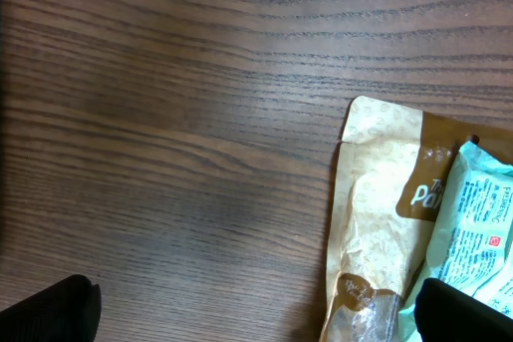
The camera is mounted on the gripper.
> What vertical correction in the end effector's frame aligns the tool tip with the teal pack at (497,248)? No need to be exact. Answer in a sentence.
The gripper's vertical error to the teal pack at (497,248), expressed in its own frame, is 4 cm down.
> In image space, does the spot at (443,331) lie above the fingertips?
No.
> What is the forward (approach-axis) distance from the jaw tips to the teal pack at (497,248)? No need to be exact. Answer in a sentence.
Depth-wise, along the approach, the teal pack at (497,248) lies in front of the fingers by 7 cm.
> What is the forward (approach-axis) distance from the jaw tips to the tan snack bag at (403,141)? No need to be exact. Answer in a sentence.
Depth-wise, along the approach, the tan snack bag at (403,141) lies in front of the fingers by 11 cm.
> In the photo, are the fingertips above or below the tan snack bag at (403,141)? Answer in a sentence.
In the photo, the fingertips are below the tan snack bag at (403,141).
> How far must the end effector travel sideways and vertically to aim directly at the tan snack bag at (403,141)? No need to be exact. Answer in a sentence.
The planar move that aligns the end effector with the tan snack bag at (403,141) is 9 cm right and 1 cm up.
